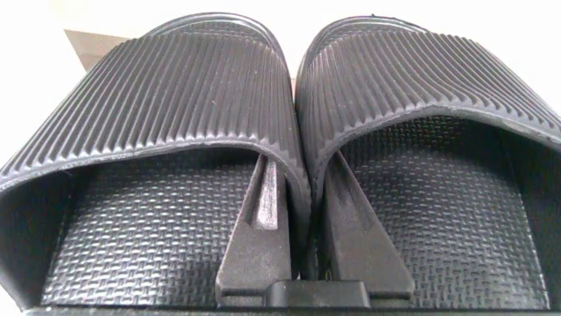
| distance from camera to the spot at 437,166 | 13.4 cm |
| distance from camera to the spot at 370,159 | 13.0 cm |
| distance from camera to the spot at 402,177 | 12.7 cm |
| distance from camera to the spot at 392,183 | 12.5 cm |
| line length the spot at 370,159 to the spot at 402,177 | 1.6 cm |
